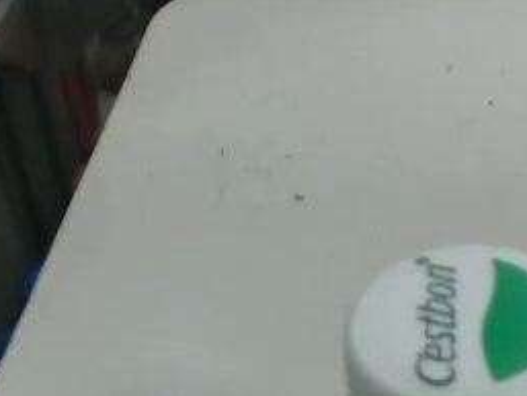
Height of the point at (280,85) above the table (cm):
0.0
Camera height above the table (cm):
31.3
